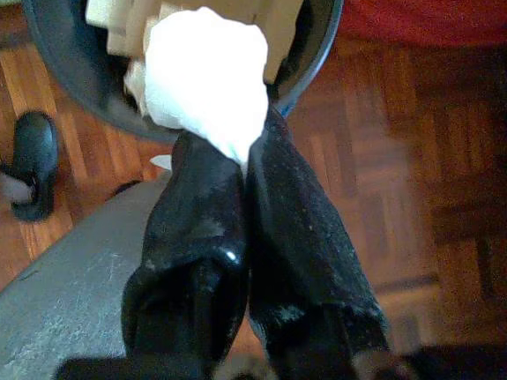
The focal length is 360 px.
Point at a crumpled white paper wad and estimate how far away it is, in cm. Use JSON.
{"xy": [204, 80], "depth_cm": 6.7}
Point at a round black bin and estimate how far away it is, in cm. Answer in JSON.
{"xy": [57, 53], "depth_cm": 35.0}
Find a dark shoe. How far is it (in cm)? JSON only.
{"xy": [35, 151], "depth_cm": 62.2}
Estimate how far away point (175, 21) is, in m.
0.067
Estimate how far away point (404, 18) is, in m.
0.524
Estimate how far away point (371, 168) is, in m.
0.680
